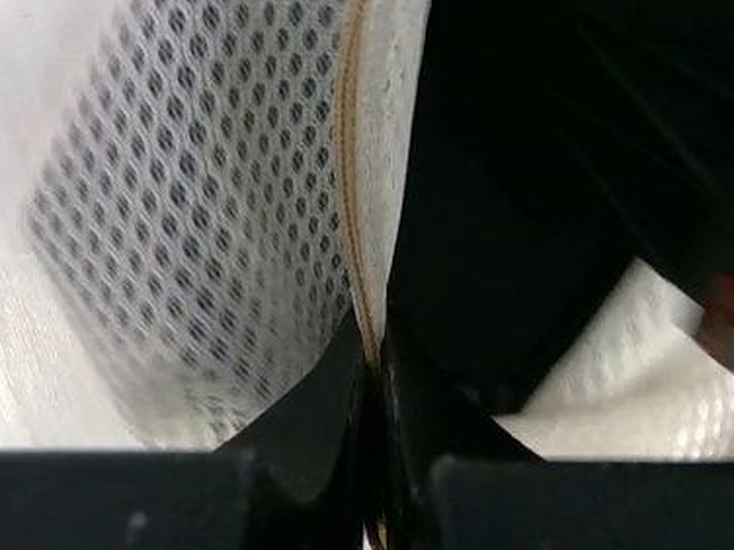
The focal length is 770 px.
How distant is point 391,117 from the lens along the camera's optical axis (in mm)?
145

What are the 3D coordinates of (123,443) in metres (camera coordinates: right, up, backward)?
(-0.055, -0.038, -0.177)

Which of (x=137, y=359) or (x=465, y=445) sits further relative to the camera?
(x=137, y=359)

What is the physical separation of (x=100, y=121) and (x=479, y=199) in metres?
0.09

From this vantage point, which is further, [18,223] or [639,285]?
[639,285]

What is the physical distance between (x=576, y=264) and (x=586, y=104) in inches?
2.24

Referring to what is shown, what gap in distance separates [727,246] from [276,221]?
0.319 ft

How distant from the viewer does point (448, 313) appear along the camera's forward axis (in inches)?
7.30

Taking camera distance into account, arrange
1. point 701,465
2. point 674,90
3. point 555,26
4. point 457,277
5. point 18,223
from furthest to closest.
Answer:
point 457,277
point 18,223
point 555,26
point 674,90
point 701,465

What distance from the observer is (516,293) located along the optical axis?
0.19 m

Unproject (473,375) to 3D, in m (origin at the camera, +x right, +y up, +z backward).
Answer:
(0.027, -0.025, -0.192)

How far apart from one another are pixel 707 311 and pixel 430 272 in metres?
0.08

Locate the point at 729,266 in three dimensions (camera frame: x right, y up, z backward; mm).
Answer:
(49, 1, -101)

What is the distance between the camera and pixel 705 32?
10.2 centimetres

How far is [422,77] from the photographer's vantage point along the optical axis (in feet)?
0.54

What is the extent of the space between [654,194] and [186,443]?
117mm

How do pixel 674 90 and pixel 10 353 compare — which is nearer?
pixel 674 90

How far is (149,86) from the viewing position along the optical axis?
0.525 feet

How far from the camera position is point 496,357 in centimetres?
19.2

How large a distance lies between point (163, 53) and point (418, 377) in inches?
3.67

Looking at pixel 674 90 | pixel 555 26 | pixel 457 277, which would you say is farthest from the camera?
pixel 457 277

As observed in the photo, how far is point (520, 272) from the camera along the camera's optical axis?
186 mm

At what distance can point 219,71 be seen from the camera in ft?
0.53
